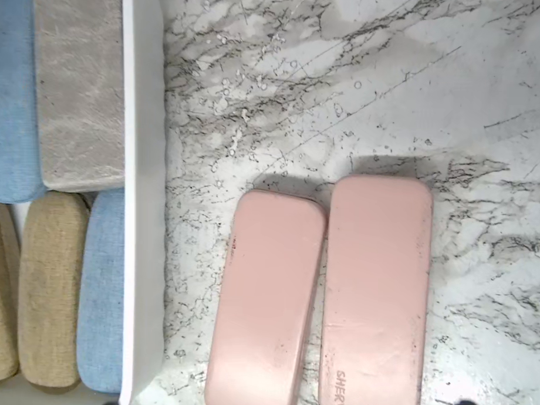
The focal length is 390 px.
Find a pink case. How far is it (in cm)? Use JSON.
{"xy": [262, 328], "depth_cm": 28.7}
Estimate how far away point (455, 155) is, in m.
0.286
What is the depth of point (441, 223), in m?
0.288
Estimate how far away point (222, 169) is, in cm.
33.3
